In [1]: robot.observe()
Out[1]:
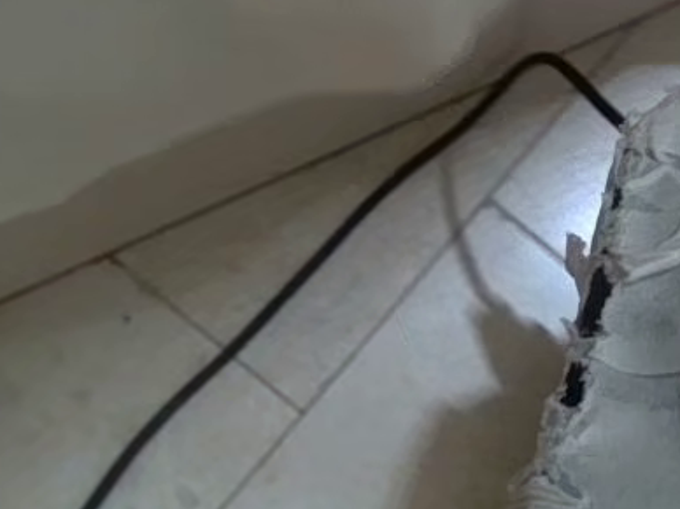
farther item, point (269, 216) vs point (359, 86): point (269, 216)
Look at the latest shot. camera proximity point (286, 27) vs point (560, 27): point (286, 27)
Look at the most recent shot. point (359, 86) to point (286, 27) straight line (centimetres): 7.6
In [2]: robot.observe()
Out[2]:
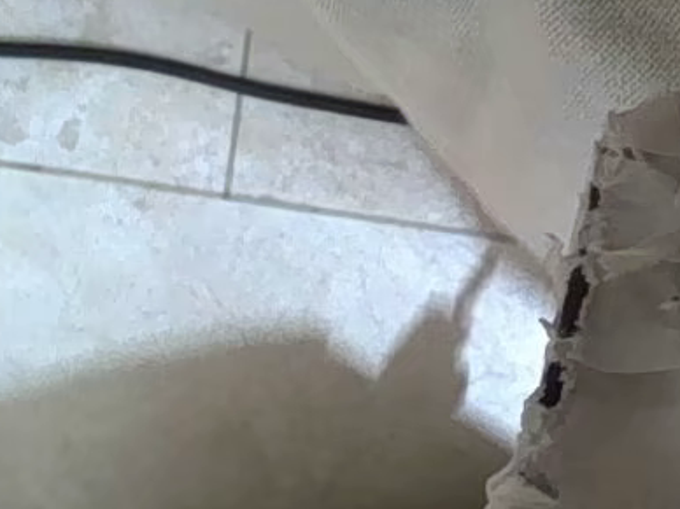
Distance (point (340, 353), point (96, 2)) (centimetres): 21.6
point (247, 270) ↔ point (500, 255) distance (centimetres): 13.1
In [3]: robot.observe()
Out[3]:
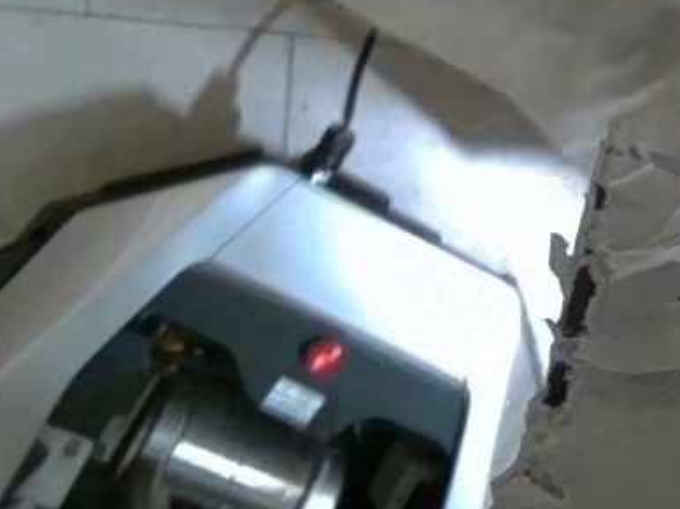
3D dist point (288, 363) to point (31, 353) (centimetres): 18.3
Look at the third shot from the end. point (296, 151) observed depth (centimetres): 67.9
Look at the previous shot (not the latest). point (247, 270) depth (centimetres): 62.6
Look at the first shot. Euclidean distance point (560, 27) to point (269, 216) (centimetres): 22.3
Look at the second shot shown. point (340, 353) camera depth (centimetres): 63.0
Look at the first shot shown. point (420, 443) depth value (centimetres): 73.4
